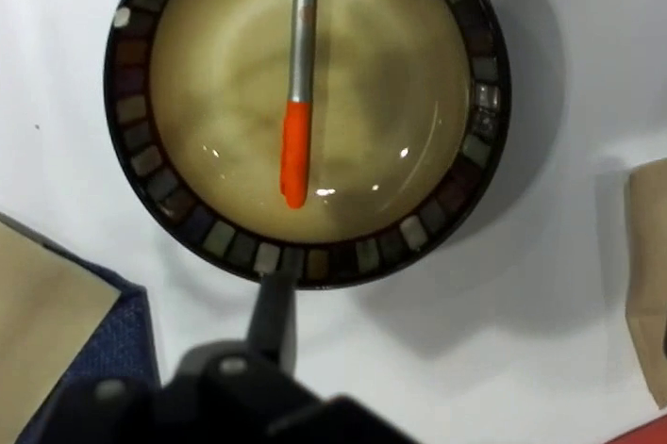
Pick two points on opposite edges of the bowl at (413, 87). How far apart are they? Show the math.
Actual size ~ 19.5 cm
Opposite edges: (105, 86), (509, 86)
Size in the image = 509 - 105 = 404 px
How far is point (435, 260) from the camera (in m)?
0.44
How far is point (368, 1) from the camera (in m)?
0.36
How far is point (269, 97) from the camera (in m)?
0.39
